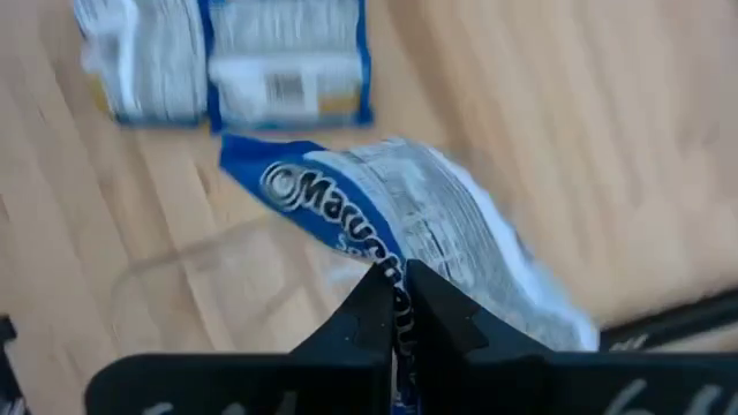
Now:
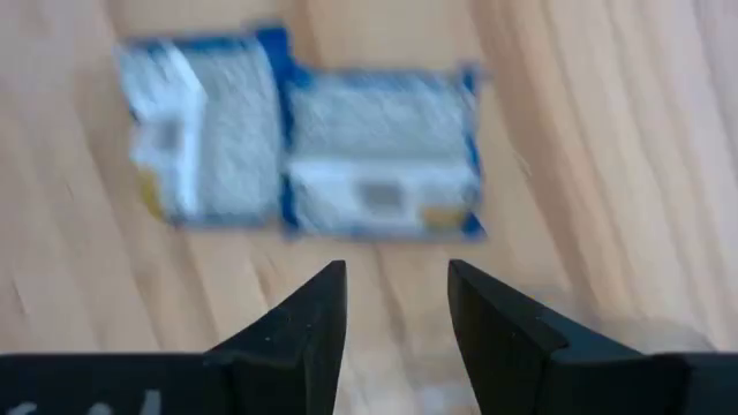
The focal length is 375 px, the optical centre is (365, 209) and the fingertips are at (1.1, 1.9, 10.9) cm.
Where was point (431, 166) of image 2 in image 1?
[325, 59]
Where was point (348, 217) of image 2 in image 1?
[261, 110]
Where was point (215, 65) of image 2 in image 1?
out of view
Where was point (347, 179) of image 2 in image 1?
[257, 76]
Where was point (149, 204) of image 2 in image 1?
[102, 108]
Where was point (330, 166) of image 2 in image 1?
[242, 65]
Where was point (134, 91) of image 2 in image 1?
[83, 13]
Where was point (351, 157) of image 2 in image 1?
[258, 56]
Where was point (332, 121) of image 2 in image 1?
[238, 26]
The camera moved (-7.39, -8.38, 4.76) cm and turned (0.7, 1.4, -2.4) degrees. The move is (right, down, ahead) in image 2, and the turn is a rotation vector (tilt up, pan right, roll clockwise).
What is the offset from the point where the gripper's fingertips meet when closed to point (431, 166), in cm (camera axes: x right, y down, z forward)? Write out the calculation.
Match in image 1: (325, 59)
Lens distortion: small
With the camera's turn undone = (325, 59) rotated by (-0.7, -1.4, 2.4) degrees = (322, 62)
Disparity in x = 322 - 431 = -109 px
Pixels from centre = 322 - 365 = -43 px
Depth = (focal length × move right - pixels from centre × move ahead) / disparity = (375 × (-7.39) - (-43) × 4.76) / (-109) = (-2771.25 - (-204.68)) / (-109) = -2566.57 / (-109) = 23.5 cm
Right of the camera = (x - centre x) × depth / focal length = (431 - 365) × 23.5 / 375 = 4.1 cm
Down from the camera = (y - centre y) × depth / focal length = (166 - 209) × 23.5 / 375 = -2.7 cm
From the fingertips = (right, down, depth) - fingertips = (4.1, -2.7, 23.5) - (1.1, 1.9, 10.9) = (3.0, -4.6, 12.6) cm
Would the fingertips close on that exact spot? no
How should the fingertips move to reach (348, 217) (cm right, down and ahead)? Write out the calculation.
Match in image 1: (261, 110)
Lens distortion: small
With the camera's turn undone = (261, 110) rotated by (-0.7, -1.4, 2.4) degrees = (256, 110)
Disparity in y = 110 - 217 = -107 px
Pixels from centre = 110 - 209 = -99 px
Depth = (focal length × move down - pixels from centre × move ahead) / disparity = (375 × (-8.38) - (-99) × 4.76) / (-107) = (-3142.5 - (-471.24)) / (-107) = -2671.26 / (-107) = 25.0 cm
Right of the camera = (x - centre x) × depth / focal length = (348 - 365) × 25.0 / 375 = -1.1 cm
Down from the camera = (y - centre y) × depth / focal length = (217 - 209) × 25.0 / 375 = 0.5 cm
From the fingertips = (right, down, depth) - fingertips = (-1.1, 0.5, 25.0) - (1.1, 1.9, 10.9) = (-2.2, -1.4, 14.1) cm
Would the fingertips close on that exact spot? no
